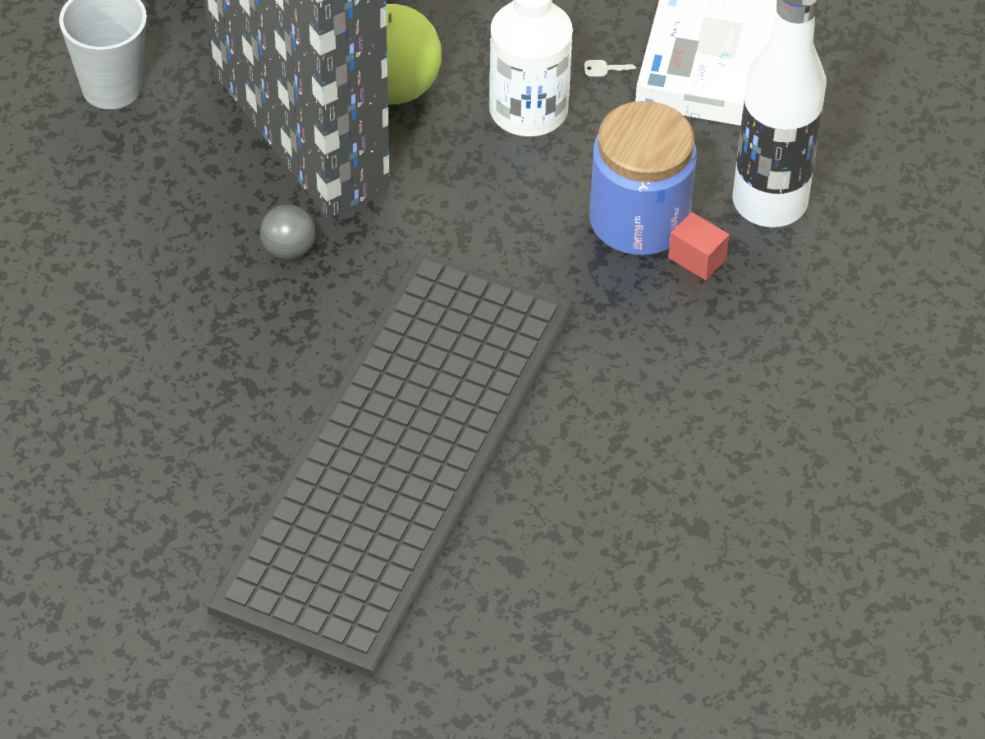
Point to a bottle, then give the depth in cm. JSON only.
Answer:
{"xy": [530, 66], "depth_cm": 235.2}

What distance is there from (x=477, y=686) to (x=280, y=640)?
14.3cm

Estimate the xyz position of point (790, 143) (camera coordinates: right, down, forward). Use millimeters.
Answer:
(227, -172, 2285)

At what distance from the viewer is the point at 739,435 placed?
2.241m

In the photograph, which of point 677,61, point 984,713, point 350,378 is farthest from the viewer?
point 677,61

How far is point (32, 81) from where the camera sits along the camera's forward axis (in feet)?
8.020

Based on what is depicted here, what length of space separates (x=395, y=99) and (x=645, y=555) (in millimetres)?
458

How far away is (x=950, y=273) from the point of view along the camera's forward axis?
2.337m

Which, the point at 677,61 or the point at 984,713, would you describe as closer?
the point at 984,713

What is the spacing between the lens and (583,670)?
2.116 metres

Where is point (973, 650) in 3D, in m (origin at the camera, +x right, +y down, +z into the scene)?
(0.341, 0.199, 2.130)

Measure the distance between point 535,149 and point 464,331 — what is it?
0.668ft

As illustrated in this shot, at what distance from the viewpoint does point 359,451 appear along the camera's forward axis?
220.6 cm

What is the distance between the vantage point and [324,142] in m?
2.290

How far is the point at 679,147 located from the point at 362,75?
245mm

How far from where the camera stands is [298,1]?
220.3 cm

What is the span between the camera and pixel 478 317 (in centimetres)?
228.3

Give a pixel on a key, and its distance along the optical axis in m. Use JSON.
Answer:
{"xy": [603, 68], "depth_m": 2.459}

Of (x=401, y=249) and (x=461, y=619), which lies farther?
(x=401, y=249)
